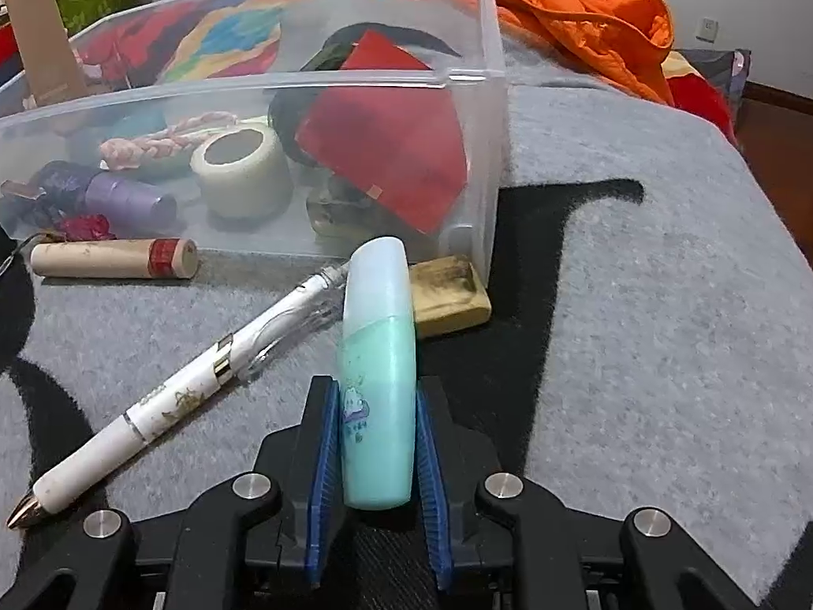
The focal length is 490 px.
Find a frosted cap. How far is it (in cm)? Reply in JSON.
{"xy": [376, 292], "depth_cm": 12.6}
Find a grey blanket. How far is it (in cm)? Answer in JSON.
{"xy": [700, 384], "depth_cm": 12.3}
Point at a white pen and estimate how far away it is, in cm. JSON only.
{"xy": [240, 353], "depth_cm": 14.0}
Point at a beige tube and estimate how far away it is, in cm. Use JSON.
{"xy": [52, 71], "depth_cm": 21.9}
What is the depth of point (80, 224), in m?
0.19
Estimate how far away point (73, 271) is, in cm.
17.8
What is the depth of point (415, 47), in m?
0.26
